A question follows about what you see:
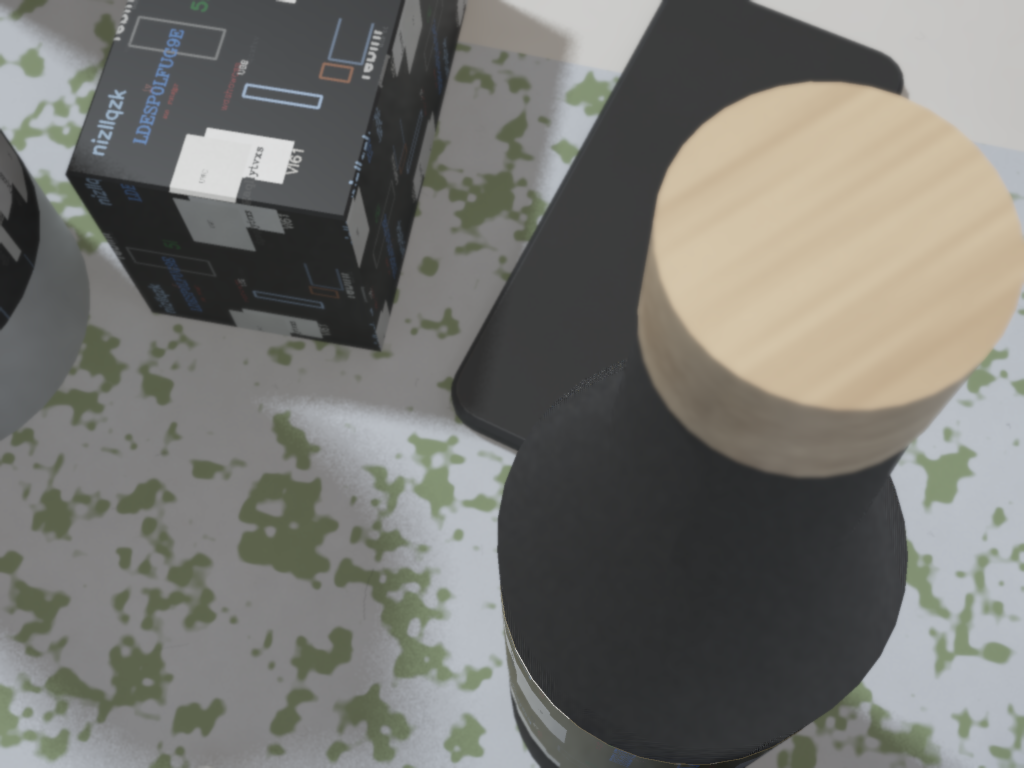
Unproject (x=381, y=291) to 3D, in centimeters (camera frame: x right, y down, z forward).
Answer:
(-3.3, -2.4, 34.1)

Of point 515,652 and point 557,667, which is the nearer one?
point 557,667

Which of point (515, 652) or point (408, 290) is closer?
point (515, 652)

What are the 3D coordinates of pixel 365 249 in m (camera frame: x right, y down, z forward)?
(-0.034, -0.032, 0.312)

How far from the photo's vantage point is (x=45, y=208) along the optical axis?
1.103 ft

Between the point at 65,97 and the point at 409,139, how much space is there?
0.114m

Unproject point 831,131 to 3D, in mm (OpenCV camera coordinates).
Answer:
(27, -21, 112)

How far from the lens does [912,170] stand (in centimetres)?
11.0

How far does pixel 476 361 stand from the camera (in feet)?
1.135

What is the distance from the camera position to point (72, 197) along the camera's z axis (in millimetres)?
375

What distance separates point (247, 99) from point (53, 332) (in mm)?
87

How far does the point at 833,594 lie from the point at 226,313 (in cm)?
22.6

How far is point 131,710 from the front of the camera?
12.69 inches

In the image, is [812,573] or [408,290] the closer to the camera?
[812,573]

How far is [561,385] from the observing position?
13.51 inches

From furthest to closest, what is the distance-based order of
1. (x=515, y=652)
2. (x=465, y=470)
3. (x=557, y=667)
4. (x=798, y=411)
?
(x=465, y=470) → (x=515, y=652) → (x=557, y=667) → (x=798, y=411)

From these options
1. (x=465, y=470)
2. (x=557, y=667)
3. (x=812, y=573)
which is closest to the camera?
(x=812, y=573)

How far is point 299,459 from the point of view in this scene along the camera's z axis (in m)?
0.345

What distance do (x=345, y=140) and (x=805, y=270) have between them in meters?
0.202

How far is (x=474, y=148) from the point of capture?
0.379 m

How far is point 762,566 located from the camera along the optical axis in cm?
14.7

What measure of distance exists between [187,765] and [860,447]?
247 mm

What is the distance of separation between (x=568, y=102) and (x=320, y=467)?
129mm
